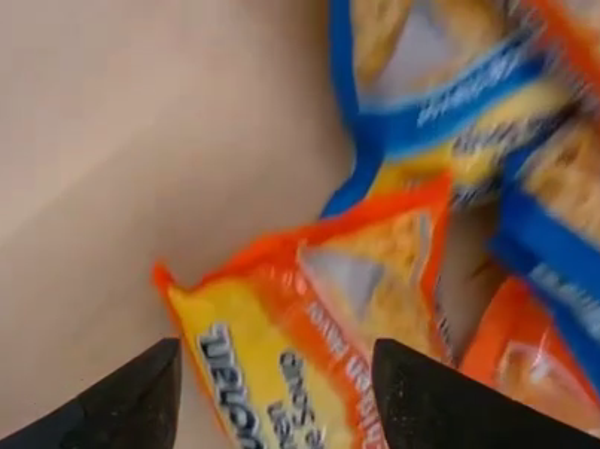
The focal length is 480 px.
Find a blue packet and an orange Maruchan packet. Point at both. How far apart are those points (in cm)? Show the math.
Blue packet: pixel (450, 97), depth ≈ 17.0 cm
Orange Maruchan packet: pixel (326, 289), depth ≈ 17.9 cm
Offset in the image plane ≈ 8.1 cm
Depth offset = 17.9 - 17.0 = 0.9 cm
Distance = √(offset in the image plane² + depth offset²) = √(8.1² + 0.9²) = 8.1 cm
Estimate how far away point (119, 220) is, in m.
0.198
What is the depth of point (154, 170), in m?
0.199
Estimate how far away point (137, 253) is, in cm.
20.1
